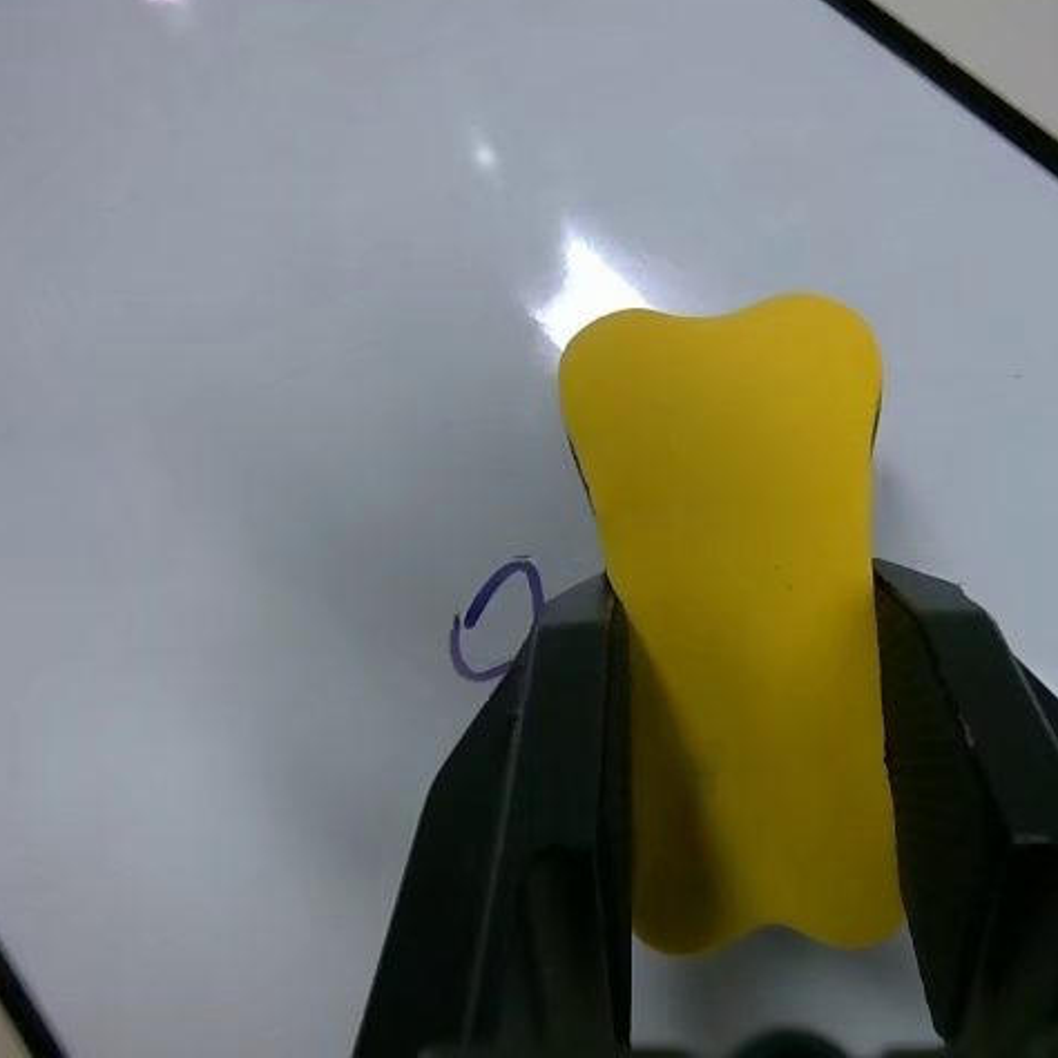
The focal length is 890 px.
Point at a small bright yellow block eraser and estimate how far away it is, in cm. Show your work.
Pixel: (733, 724)
Opposite edges: (717, 317), (748, 932)
Size in pixels = √((748 − 717)² + (932 − 317)²) = 616 px
Actual size ≈ 6.5 cm
Distance = focal length × actual size ÷ size in pixels = 890 × 6.5 ÷ 616 = 9.4 cm
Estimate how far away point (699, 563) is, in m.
0.091
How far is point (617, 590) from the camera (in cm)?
9.2
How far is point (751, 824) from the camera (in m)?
0.089
